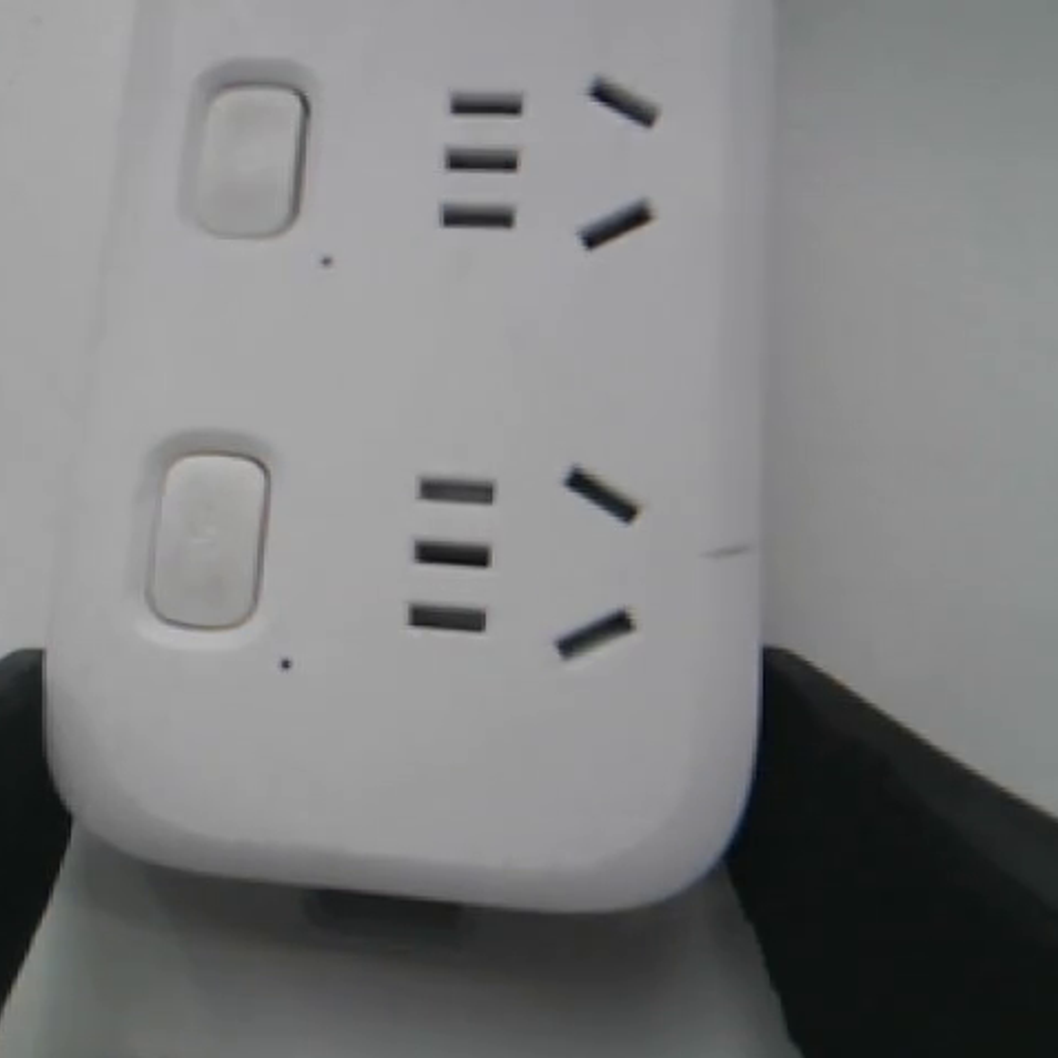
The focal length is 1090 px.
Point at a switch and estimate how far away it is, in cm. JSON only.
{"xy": [207, 555], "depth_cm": 10.8}
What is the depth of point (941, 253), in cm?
13.9
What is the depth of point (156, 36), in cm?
12.6
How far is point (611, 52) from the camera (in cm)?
11.7
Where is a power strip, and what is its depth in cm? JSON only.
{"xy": [404, 626], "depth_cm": 10.4}
